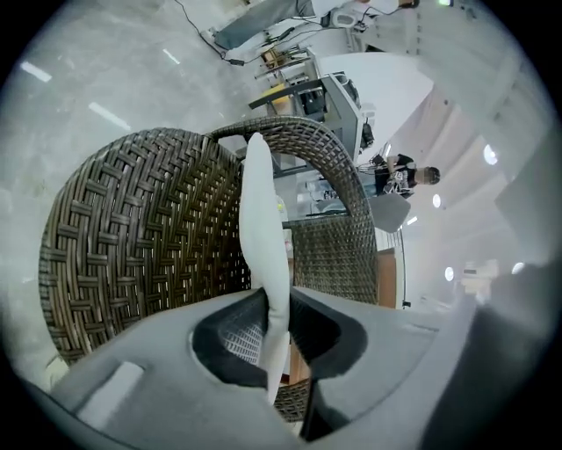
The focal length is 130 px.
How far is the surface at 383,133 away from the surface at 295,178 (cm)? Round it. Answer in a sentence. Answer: The surface at 295,178 lies at a distance from the surface at 383,133 of about 449 cm.
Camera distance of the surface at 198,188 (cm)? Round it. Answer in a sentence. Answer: Looking through the camera, the surface at 198,188 is about 14 cm away.
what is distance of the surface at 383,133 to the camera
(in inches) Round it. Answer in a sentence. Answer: In this image, the depth of the surface at 383,133 is roughly 121 in.
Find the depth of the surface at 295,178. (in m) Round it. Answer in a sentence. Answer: Looking through the camera, the surface at 295,178 is about 1.05 m away.
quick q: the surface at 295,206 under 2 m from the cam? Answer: yep
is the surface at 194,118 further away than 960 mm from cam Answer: nope
